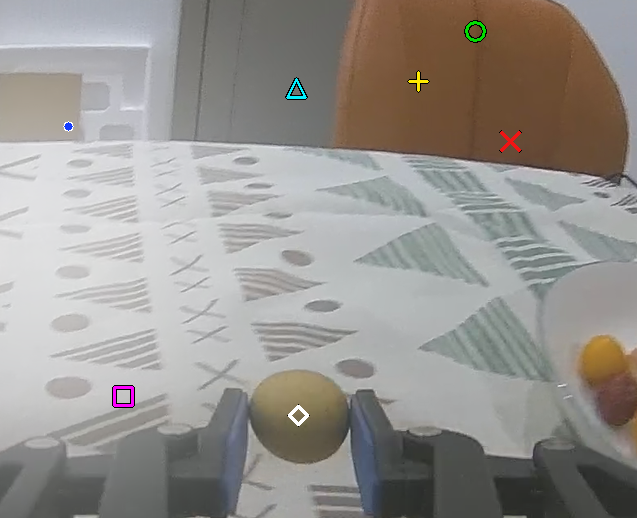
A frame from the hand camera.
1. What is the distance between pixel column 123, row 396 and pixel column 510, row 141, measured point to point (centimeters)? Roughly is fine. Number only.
73
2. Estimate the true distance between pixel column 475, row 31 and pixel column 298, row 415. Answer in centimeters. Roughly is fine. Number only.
76
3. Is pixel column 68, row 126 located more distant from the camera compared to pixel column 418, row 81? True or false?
true
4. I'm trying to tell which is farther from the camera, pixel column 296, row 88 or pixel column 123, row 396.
pixel column 296, row 88
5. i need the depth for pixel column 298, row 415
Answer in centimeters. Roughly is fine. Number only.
14
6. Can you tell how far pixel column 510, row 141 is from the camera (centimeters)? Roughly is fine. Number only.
83
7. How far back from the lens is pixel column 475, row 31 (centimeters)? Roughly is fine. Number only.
78
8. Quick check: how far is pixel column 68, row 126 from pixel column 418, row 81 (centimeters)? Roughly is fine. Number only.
113
